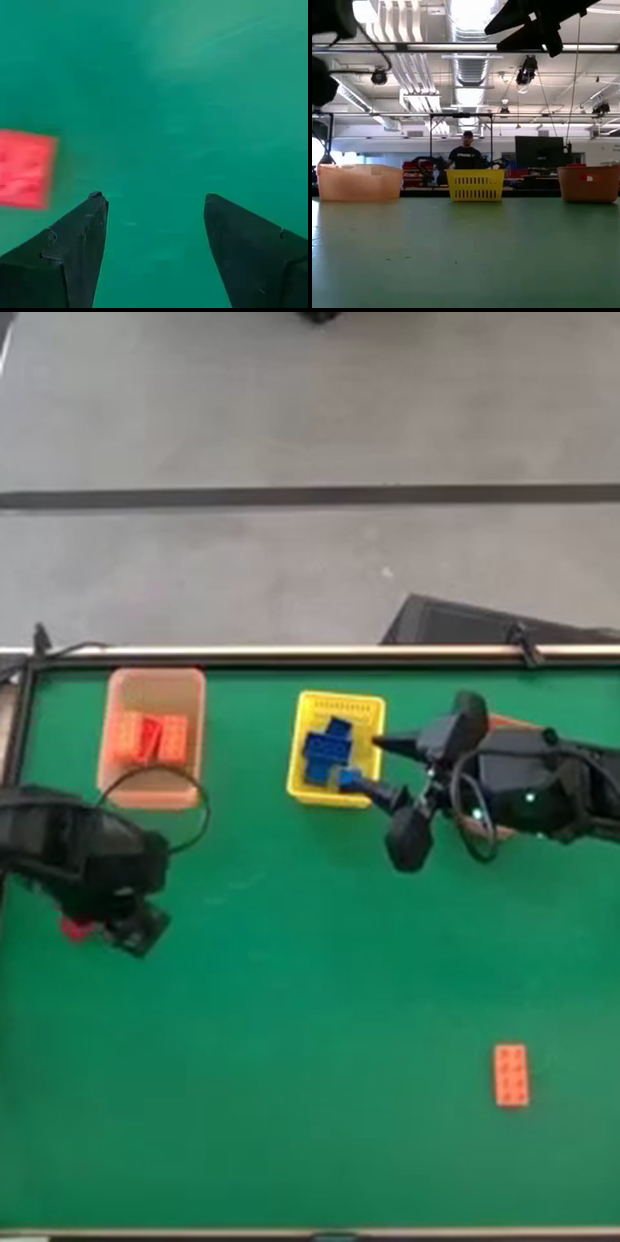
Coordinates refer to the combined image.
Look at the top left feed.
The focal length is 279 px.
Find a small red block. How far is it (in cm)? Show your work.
Position in the image: (18, 168)
Edge pixels: (12, 207), (20, 132)
Apparent span = sqrt((20 - 12)**2 + (207 - 132)**2) = 75 px
Physical span ~ 4.6 cm
Distance = focal length * physical span / apparent span = 279 * 4.6 / 75 = 17.1 cm
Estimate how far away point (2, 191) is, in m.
0.164
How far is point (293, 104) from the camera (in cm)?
19.9
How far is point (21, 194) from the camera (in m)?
0.167
